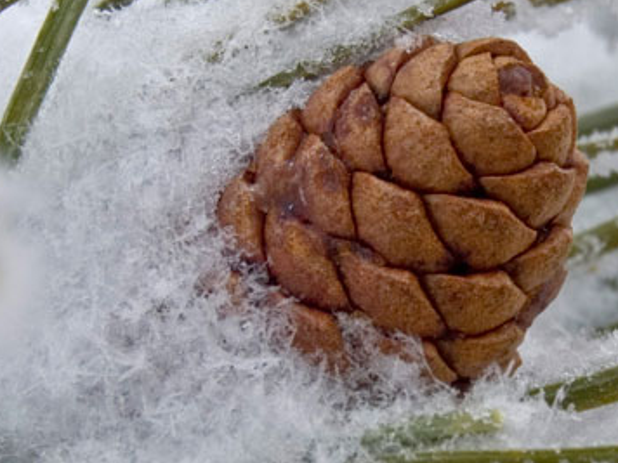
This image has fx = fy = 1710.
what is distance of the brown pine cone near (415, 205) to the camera 9.0 centimetres.
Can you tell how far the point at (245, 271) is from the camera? 9.6 centimetres.
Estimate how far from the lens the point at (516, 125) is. 9.0 centimetres.
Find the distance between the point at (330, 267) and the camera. 9.3 centimetres.
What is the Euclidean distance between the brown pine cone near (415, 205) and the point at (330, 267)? 0.6 centimetres.
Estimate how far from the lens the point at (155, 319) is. 9.6 centimetres.
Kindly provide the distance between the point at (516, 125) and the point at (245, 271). 1.8 centimetres.
